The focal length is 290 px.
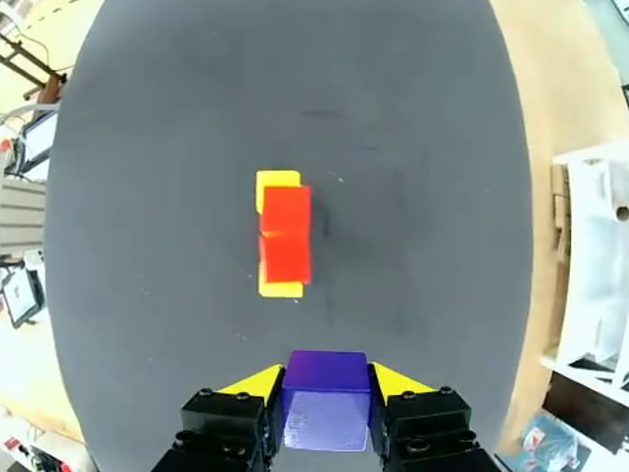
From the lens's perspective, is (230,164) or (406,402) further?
(230,164)

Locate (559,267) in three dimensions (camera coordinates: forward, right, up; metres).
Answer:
(1.133, 1.290, -0.134)

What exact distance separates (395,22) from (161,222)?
1.279 feet

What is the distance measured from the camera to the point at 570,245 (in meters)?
1.080

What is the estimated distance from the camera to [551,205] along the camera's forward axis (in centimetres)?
113.6

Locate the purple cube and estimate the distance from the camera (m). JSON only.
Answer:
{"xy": [325, 398], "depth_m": 0.086}

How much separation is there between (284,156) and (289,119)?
4.4cm

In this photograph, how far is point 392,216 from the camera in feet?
1.013

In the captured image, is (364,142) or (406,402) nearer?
(406,402)

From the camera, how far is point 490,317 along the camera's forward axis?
0.321 meters

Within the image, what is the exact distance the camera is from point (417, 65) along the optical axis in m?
0.314

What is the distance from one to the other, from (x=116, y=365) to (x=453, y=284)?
1.410 ft

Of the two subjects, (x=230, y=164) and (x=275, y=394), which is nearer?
(x=275, y=394)

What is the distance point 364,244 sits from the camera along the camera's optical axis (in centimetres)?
30.5

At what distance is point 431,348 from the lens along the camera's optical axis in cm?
31.3

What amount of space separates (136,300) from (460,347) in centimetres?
39.5

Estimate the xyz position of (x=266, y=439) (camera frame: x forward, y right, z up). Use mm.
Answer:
(70, -16, -59)

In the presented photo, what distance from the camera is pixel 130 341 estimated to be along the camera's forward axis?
27.7 centimetres

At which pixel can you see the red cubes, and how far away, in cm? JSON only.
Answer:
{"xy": [284, 231], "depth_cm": 18.6}
